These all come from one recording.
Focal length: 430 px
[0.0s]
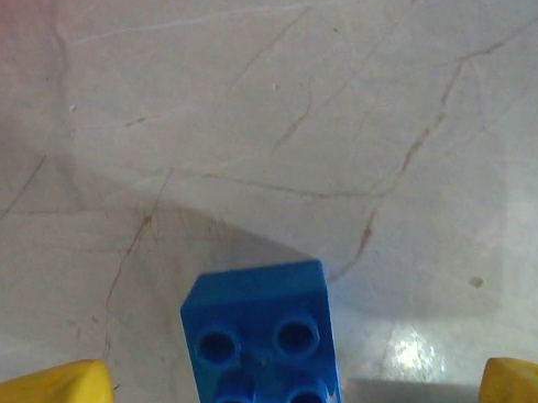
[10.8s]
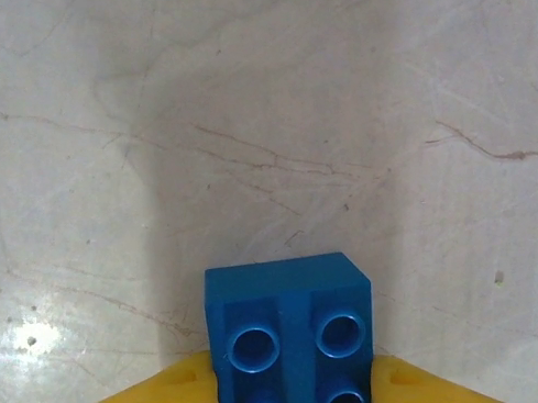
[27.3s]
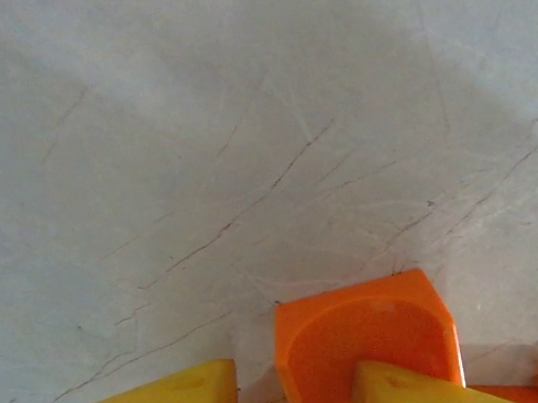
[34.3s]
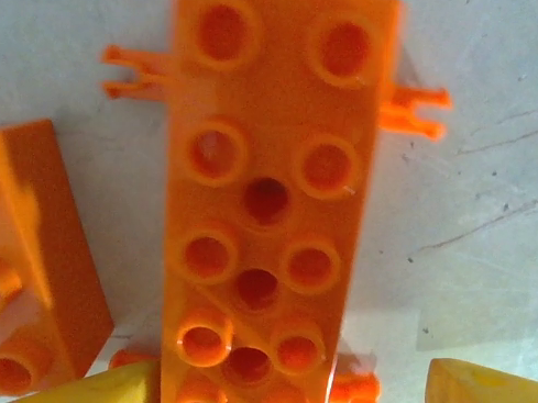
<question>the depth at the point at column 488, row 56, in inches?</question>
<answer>3.1 inches</answer>
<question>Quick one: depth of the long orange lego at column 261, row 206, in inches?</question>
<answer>2.7 inches</answer>
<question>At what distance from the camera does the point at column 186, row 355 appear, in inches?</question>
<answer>2.9 inches</answer>
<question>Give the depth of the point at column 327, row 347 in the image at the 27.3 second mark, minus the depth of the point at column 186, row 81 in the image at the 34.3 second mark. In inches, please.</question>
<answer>0.8 inches</answer>
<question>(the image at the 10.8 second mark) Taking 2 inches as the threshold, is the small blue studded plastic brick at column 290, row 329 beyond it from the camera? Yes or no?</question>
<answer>Yes</answer>
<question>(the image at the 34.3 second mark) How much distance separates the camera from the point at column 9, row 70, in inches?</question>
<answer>3.2 inches</answer>
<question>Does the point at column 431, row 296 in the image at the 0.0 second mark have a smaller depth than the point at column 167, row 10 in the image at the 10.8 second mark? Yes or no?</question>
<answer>No</answer>
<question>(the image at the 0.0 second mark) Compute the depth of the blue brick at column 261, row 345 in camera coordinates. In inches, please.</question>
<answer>3.5 inches</answer>
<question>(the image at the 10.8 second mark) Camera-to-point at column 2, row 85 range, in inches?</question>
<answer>3.3 inches</answer>
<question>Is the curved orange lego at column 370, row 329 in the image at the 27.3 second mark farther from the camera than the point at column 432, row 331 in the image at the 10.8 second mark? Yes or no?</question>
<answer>No</answer>
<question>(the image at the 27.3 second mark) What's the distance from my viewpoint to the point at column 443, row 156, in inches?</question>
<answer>3.1 inches</answer>
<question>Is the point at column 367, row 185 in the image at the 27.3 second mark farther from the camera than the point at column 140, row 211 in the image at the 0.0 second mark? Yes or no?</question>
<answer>No</answer>
